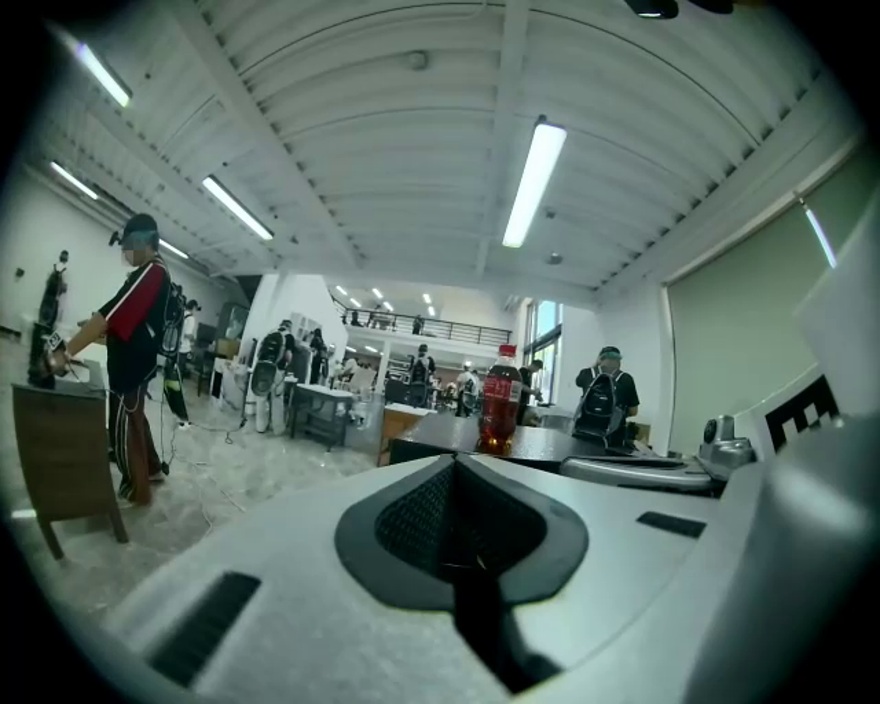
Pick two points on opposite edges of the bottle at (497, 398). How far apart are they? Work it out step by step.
Actual size ≈ 5.3 cm
Edges: (485, 397), (519, 400)
Size in the image = √((519 − 485)² + (400 − 397)²) = 34 px
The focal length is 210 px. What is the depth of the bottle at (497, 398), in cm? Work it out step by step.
Depth = focal length × actual size / size in the image = 210 × 5.3 / 34 = 32.7 cm
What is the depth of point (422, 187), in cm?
164.5
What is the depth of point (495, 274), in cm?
281.1
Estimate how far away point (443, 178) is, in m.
1.52
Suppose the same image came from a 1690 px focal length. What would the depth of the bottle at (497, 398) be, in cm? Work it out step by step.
Depth = focal length × actual size / size in the image = 1690 × 5.3 / 34 = 263.4 cm
